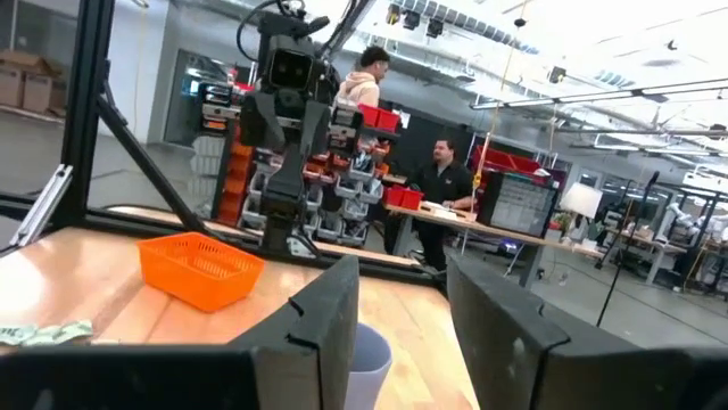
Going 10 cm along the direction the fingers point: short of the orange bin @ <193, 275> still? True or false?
true
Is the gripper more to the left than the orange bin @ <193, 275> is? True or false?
false
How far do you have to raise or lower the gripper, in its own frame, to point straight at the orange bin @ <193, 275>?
19.1 cm down
